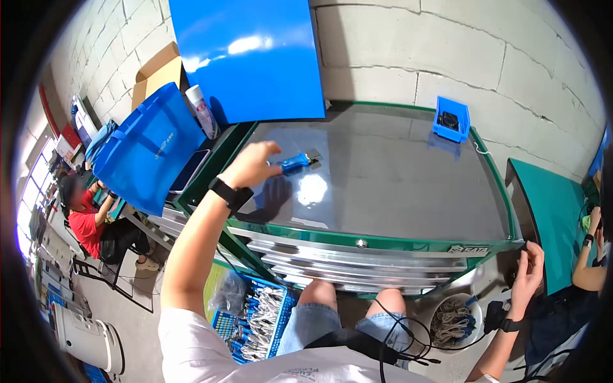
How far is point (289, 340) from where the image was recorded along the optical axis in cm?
46.3

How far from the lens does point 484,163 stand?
0.365 meters

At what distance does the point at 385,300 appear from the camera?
1.784ft

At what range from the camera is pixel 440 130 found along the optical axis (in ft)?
1.428

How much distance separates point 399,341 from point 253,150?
626 mm

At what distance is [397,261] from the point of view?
0.417 metres

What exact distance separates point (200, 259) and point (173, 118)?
17.84 inches

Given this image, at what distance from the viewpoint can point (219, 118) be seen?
0.612m

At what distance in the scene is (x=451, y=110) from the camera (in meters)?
0.459

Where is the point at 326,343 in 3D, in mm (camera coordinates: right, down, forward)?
(23, 346, 357)

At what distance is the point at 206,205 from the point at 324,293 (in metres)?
0.498

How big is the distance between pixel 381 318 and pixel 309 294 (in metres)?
0.254

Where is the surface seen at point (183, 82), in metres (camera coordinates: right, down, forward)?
(-0.464, -0.384, 0.480)

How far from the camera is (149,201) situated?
0.399 m

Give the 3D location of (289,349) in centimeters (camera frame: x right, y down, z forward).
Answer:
(-8.2, 45.7, 43.5)

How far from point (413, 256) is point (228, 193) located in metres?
0.411

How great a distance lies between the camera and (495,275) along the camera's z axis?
32.87 inches
